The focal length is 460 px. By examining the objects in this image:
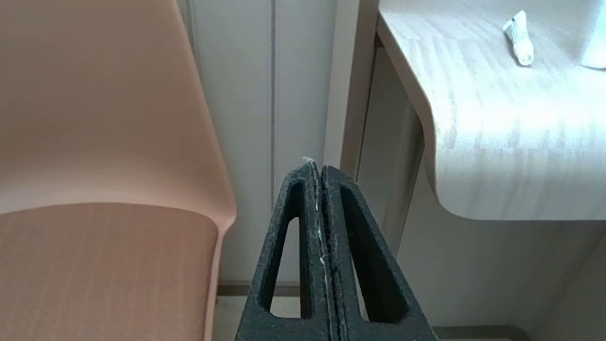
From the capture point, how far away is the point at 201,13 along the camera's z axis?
0.631m

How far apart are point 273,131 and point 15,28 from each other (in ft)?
1.259

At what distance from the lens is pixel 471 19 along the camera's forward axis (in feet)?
1.339

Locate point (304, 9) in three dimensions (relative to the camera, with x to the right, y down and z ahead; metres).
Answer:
(0.002, -0.218, 0.629)

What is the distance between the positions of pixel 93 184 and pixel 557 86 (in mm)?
571

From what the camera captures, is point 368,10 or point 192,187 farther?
point 192,187

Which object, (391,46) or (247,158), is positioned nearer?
(391,46)

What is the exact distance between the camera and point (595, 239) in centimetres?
71.9

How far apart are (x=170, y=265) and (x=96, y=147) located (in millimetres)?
213

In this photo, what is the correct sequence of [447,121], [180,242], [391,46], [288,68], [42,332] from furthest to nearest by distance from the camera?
[288,68] > [180,242] > [42,332] > [391,46] > [447,121]

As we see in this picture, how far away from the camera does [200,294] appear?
1.600ft

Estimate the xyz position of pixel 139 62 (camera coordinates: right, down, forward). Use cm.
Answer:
(-20.3, -13.4, 56.0)

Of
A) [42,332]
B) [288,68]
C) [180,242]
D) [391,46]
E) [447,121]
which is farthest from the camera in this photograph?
[288,68]

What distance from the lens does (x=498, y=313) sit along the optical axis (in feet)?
2.896

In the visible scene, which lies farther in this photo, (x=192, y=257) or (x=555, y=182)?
(x=192, y=257)

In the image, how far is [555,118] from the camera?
11.80 inches

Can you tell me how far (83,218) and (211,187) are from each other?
0.575 feet

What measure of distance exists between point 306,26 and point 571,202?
1.439 feet

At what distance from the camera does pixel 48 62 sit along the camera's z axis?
552 millimetres

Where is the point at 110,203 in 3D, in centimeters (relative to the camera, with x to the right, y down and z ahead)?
(-27.0, 4.6, 62.7)

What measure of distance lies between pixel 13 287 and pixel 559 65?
1.891 ft

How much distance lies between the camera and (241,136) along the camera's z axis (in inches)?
29.84

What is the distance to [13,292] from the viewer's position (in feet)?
1.602
